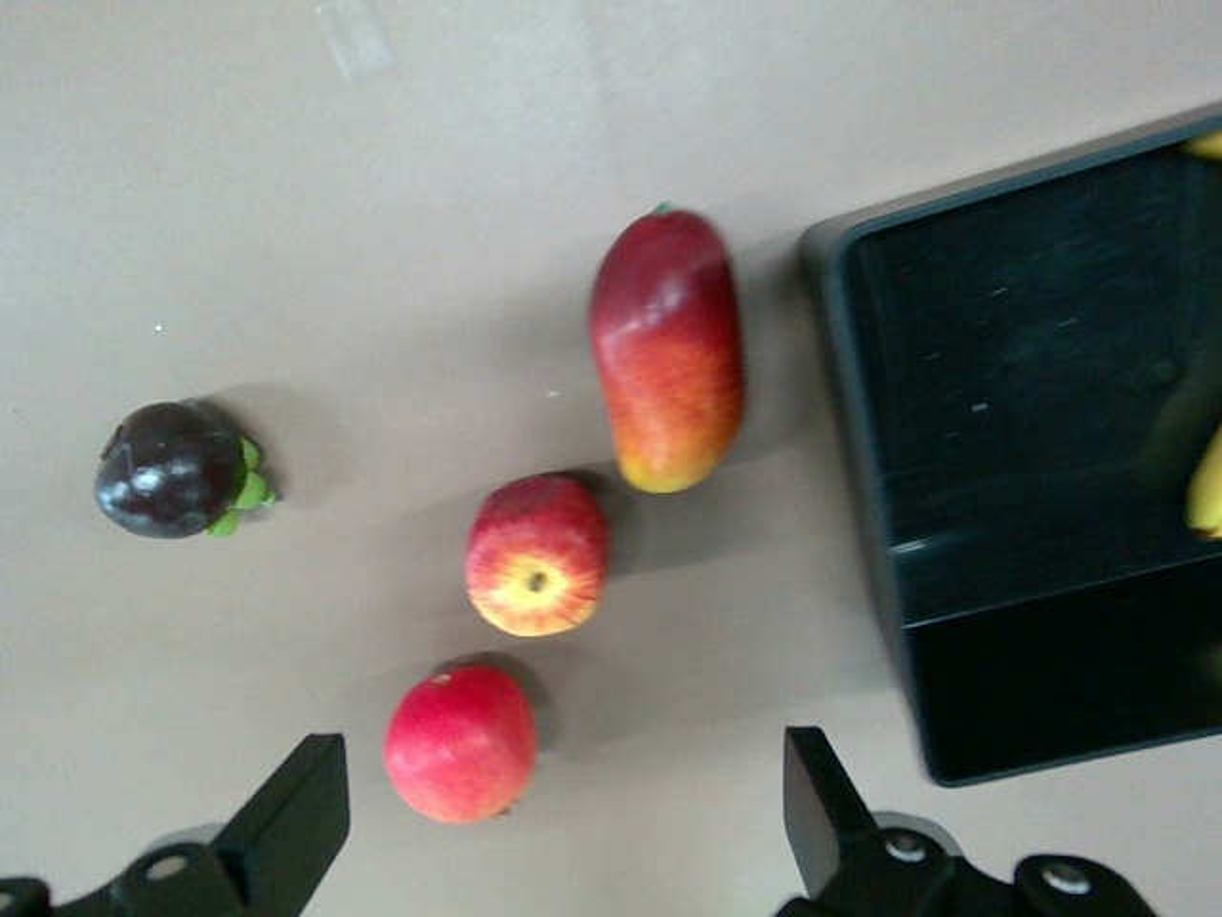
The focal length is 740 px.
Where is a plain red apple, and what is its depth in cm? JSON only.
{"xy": [459, 740], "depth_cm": 36.2}
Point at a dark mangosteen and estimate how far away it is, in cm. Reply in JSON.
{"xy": [174, 470], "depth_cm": 32.2}
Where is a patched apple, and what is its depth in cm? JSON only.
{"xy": [537, 554], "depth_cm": 32.0}
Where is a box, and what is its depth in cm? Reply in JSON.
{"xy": [1041, 459], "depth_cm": 36.1}
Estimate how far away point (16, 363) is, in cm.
35.4
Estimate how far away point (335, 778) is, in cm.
14.6
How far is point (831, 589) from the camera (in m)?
0.393
